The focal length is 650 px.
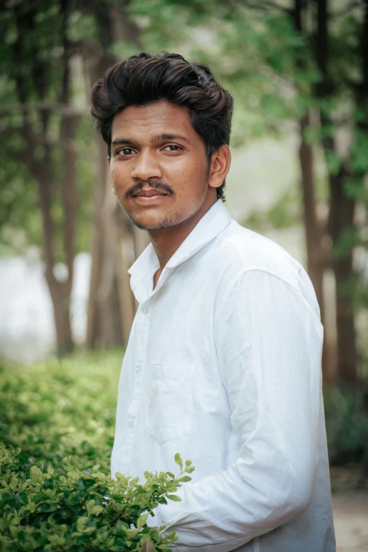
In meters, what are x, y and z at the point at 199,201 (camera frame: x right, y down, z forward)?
(0.06, -0.26, 2.26)

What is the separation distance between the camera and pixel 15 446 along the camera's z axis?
294 centimetres

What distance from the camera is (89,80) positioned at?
28.2ft

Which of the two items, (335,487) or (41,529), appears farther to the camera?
(335,487)

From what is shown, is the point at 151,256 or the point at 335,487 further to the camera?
the point at 335,487

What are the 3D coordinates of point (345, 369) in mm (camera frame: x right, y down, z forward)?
(2151, 1237, 8641)

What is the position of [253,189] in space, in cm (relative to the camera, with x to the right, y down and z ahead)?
(208, -260, 1945)

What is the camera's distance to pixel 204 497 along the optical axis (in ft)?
5.79

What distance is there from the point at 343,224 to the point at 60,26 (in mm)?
4826

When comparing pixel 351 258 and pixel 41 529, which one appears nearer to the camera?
pixel 41 529

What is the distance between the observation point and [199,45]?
8.45m

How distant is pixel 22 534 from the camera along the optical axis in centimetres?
165

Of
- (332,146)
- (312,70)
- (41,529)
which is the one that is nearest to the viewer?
(41,529)

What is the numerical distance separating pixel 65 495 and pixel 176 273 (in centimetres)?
79

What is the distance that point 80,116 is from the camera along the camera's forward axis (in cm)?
1098

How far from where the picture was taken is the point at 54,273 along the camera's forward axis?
1135 centimetres

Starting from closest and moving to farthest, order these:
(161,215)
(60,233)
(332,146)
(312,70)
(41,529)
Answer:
(41,529) → (161,215) → (312,70) → (332,146) → (60,233)

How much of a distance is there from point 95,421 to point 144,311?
1.63 m

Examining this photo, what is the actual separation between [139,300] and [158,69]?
81 centimetres

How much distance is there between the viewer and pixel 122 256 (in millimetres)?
8375

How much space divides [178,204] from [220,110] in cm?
39

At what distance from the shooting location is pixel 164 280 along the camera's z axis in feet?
7.25

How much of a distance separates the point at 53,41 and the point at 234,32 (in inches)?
167
